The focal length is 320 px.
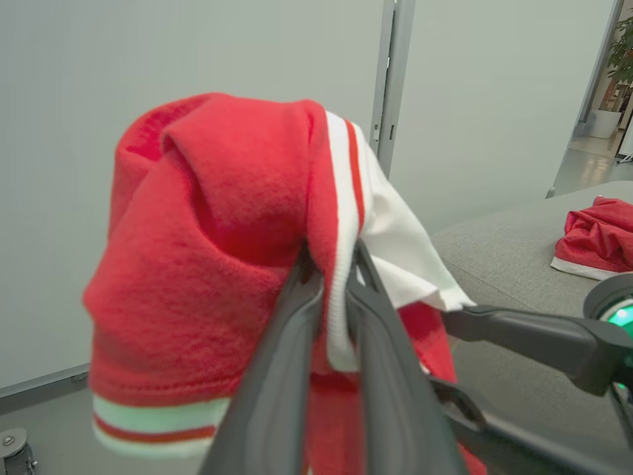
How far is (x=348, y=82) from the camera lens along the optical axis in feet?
2.14

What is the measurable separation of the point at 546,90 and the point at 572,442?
1281 millimetres

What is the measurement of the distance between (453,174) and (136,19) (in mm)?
844

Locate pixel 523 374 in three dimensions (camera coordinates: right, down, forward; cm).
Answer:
(27.5, 18.2, 42.0)

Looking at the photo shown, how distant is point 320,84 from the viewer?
0.62 metres

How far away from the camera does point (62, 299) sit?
1.793ft

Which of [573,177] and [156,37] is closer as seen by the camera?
[156,37]

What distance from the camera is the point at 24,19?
38.0 centimetres

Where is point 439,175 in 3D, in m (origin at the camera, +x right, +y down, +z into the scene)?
(0.356, -0.179, 0.913)

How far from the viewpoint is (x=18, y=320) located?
0.52 metres

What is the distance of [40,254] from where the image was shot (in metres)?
0.50

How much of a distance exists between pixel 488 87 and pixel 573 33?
437 millimetres

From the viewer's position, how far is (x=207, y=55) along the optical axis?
0.50 metres

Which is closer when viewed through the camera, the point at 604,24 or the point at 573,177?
the point at 604,24

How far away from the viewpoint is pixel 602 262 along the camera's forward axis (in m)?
0.43

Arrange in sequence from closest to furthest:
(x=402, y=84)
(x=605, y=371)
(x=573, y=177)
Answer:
(x=605, y=371), (x=402, y=84), (x=573, y=177)

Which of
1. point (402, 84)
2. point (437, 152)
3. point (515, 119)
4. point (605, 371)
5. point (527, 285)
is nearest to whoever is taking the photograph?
point (605, 371)

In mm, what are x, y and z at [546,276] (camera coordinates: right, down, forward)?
(340, 57, 462)

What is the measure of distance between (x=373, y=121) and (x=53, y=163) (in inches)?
23.64

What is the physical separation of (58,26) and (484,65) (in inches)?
35.81

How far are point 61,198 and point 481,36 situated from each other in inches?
38.01

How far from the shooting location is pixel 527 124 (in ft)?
3.38
